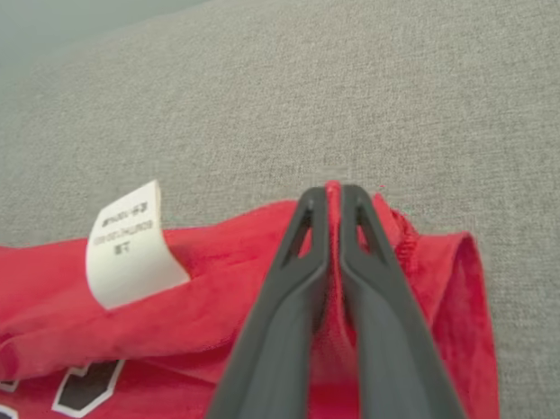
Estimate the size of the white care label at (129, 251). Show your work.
Real span ≈ 2.9 cm
Endpoints: (113, 201), (144, 297)
Apparent span = √((144 - 113)² + (297 - 201)²) = 101 px
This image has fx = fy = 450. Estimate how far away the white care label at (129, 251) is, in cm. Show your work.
Distance from the camera = focal length · real span / apparent span = 450 · 2.9 / 101 = 12.9 cm
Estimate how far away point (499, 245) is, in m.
0.157
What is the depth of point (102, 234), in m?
0.124
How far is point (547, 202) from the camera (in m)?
0.161
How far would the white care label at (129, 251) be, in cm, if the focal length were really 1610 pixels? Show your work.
Distance from the camera = focal length · real span / apparent span = 1610 · 2.9 / 101 = 46.2 cm
